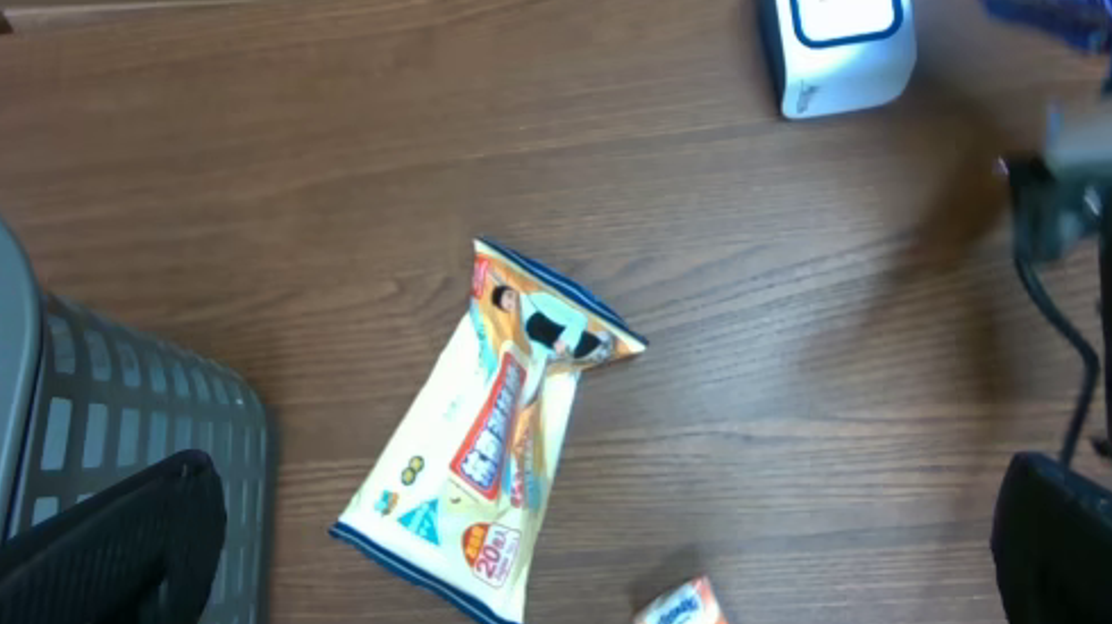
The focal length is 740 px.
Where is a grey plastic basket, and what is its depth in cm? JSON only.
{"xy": [30, 400], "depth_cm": 24.9}
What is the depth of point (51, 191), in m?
0.590
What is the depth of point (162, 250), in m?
0.566
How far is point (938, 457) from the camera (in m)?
0.476
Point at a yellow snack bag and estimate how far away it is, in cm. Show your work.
Location: (443, 513)
Opposite edges: (422, 584), (574, 284)
Apparent size = sqrt((574 - 422)^2 + (584 - 284)^2) = 336 px
True size: about 21.0 cm
Distance = focal length * true size / apparent size = 740 * 21.0 / 336 = 46.2 cm
